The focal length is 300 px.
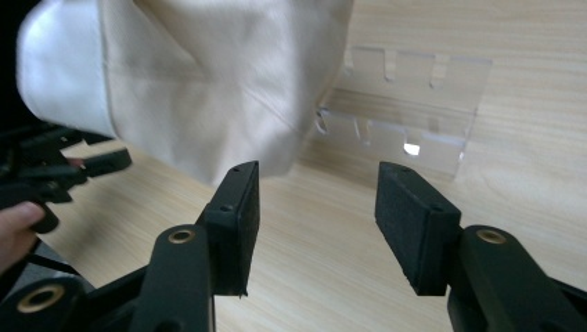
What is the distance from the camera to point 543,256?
20.9 centimetres

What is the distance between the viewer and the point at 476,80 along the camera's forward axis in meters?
0.229

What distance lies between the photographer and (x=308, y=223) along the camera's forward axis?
283mm

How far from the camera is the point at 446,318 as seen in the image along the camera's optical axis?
21.7cm

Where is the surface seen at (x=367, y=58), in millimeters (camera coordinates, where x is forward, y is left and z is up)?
(277, -69, 99)

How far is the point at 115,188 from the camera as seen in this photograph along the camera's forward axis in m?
0.401

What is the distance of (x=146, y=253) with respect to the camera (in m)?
0.342

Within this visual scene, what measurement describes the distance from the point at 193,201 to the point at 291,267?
5.63 inches

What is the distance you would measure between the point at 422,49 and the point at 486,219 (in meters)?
0.175

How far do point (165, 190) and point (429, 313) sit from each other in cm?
30.6

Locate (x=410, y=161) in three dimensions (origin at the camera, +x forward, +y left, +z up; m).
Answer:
(0.261, -0.102, 0.004)

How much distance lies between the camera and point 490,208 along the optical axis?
0.757 feet

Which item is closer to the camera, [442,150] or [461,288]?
[461,288]

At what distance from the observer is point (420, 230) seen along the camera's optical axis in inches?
2.87

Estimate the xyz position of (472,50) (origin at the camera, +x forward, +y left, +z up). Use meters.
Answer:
(0.281, -0.169, 0.108)

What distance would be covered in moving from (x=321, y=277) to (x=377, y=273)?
47mm

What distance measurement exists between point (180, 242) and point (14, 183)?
30.0cm

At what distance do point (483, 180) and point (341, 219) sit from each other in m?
0.120

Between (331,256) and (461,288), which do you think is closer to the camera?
(461,288)

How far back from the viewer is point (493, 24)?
28.2 centimetres

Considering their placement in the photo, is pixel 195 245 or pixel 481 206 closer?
pixel 195 245
